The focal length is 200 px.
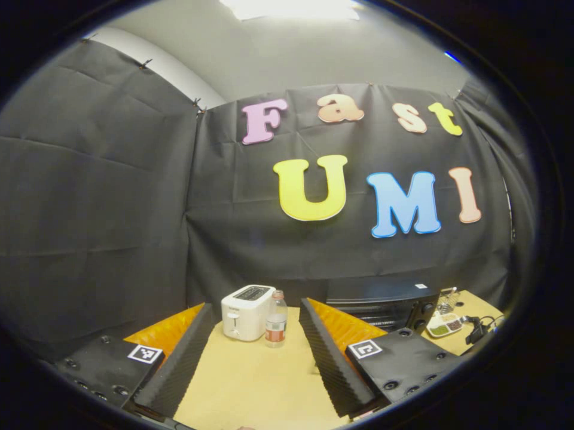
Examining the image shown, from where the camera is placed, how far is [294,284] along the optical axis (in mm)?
801

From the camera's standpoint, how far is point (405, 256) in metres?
0.700

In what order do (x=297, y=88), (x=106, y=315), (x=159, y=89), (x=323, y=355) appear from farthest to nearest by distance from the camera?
(x=297, y=88) → (x=159, y=89) → (x=106, y=315) → (x=323, y=355)

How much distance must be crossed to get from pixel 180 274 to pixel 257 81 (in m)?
3.016

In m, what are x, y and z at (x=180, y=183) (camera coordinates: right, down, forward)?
(-0.583, -0.205, 0.934)

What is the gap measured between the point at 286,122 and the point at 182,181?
723 mm

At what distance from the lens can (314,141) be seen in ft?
3.077

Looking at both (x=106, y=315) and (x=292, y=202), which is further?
(x=292, y=202)

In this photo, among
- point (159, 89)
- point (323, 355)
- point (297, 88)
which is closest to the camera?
point (323, 355)

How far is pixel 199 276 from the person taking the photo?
890mm

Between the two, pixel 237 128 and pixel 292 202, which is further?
pixel 237 128

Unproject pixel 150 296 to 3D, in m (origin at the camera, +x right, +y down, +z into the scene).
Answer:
(-0.576, 0.414, 0.605)

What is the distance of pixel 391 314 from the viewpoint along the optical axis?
0.527 meters

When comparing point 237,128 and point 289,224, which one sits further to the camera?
point 237,128

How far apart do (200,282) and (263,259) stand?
1.306 ft

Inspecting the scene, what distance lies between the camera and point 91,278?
36.9 centimetres

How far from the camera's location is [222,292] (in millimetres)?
884

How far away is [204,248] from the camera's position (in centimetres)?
91.1

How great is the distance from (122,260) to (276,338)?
2.175 ft

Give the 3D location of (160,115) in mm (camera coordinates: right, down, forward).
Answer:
(-719, -703, 817)

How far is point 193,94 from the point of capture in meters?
1.834

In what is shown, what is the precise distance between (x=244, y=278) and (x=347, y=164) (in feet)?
2.593

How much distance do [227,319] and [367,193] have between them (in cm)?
78.4
